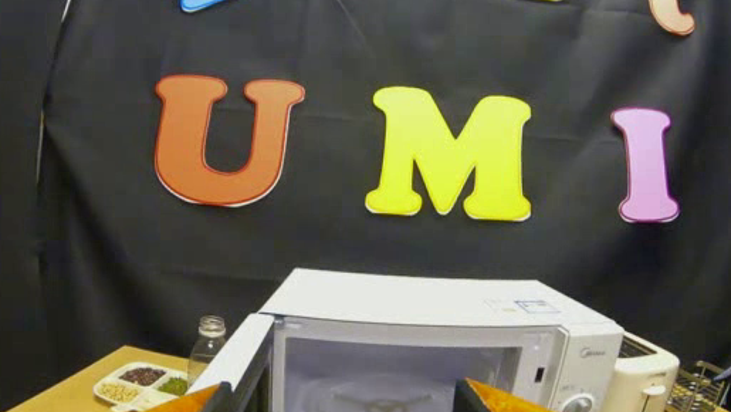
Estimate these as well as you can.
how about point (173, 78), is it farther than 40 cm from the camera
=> Yes
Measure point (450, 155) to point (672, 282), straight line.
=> Approx. 65.5 cm
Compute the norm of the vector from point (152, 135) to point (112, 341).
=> Approx. 52.1 cm
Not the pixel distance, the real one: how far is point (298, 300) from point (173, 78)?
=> Approx. 65.5 cm
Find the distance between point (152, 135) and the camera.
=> Approx. 86.9 cm
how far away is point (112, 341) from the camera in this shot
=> Approx. 84.9 cm
